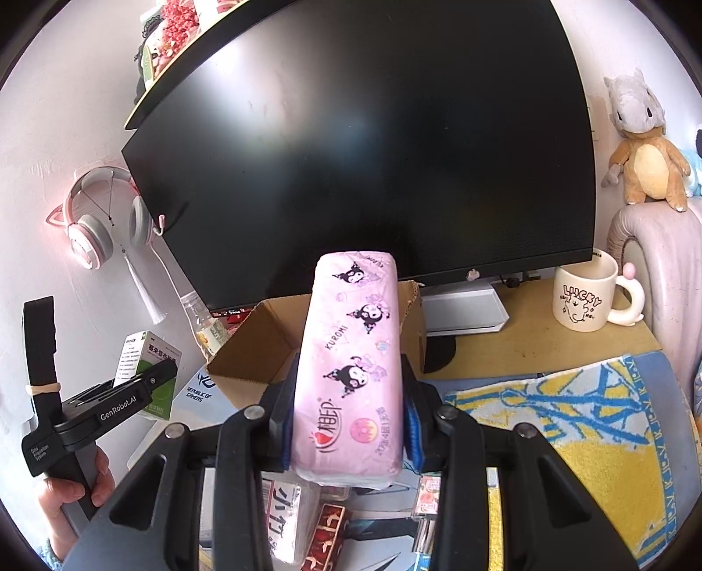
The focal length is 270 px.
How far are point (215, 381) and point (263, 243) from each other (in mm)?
183

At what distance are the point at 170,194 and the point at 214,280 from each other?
0.160 metres

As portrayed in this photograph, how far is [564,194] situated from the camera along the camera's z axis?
0.678 ft

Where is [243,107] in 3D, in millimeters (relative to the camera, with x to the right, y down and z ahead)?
(-116, -203, 230)

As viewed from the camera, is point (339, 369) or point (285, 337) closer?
point (339, 369)

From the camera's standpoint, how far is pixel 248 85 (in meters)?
0.212

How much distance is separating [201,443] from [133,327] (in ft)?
1.674

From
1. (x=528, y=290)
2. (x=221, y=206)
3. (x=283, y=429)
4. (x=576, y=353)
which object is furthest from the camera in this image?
(x=528, y=290)

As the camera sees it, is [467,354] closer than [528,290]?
Yes

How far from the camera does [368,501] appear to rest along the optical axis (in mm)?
196

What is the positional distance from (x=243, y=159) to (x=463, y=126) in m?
0.239

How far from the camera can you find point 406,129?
218mm

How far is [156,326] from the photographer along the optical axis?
1.487 ft

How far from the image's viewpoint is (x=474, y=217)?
0.255 m

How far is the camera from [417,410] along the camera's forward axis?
77 millimetres

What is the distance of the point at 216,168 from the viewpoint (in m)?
0.283

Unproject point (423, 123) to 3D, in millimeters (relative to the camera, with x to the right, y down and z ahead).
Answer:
(69, -158, 210)
